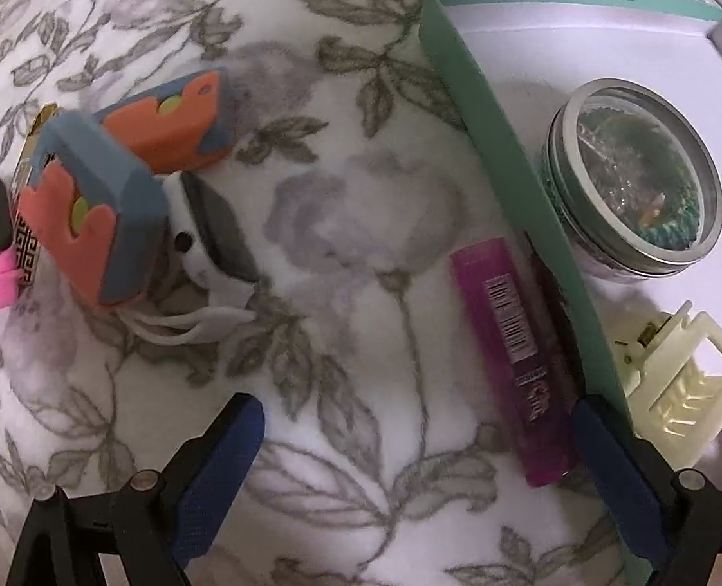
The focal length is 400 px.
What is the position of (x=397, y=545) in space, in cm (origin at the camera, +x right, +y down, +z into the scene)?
(0.9, 8.2, 11.0)

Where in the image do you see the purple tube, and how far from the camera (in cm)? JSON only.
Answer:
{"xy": [511, 355], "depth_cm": 11.0}

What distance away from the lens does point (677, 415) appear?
0.284 feet

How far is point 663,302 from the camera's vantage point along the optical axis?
0.385ft

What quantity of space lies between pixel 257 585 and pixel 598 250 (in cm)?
15.9

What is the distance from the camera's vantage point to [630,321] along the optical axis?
111mm

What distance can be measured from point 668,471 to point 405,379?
0.080m

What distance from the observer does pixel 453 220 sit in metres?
0.128

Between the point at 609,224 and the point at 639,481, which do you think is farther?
the point at 609,224

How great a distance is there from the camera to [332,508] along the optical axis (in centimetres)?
11.3

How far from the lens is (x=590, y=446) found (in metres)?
0.089

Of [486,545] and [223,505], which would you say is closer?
[223,505]

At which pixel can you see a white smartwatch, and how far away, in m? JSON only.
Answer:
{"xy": [212, 239], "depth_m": 0.105}

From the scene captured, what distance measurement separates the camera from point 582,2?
0.129 m

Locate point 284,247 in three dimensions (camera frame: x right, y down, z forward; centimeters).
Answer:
(-2.5, -1.5, 12.8)

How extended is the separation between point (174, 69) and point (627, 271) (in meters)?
0.198

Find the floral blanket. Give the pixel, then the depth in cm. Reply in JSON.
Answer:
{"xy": [354, 207], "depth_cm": 13.0}

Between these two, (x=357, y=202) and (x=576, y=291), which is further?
(x=357, y=202)

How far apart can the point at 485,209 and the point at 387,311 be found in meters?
0.049

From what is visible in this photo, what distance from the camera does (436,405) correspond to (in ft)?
0.386
